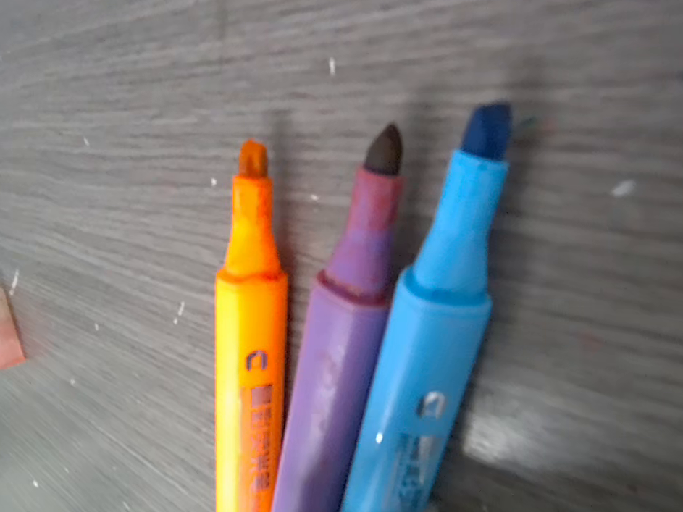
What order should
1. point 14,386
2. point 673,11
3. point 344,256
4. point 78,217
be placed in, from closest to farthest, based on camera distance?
point 673,11
point 344,256
point 78,217
point 14,386

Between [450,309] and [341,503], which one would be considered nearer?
[450,309]

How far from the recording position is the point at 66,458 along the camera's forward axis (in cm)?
22.9

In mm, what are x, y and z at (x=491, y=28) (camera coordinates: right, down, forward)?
(22, -31, 71)

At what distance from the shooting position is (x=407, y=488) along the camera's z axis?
0.265 feet

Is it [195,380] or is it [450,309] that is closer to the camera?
[450,309]

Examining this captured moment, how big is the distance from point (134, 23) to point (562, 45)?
4.28 inches

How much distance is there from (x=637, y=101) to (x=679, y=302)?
2.5 cm

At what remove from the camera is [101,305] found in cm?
17.3

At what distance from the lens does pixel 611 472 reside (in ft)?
0.229

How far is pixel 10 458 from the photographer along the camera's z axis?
29.8cm

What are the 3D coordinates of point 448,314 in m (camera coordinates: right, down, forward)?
(0.016, 0.008, 0.070)

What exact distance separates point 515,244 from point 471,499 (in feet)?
0.148

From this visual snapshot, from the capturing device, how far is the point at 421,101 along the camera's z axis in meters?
0.080

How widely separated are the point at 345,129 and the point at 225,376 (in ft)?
0.181

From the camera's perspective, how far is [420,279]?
0.239 ft

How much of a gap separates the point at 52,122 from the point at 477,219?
0.530ft

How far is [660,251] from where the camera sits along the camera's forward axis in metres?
0.061

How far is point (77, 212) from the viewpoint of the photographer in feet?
0.564

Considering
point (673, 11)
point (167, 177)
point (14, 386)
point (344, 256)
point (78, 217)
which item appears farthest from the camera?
point (14, 386)

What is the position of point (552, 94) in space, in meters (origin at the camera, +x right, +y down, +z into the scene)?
(0.029, -0.021, 0.067)

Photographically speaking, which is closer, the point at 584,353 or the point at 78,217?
the point at 584,353
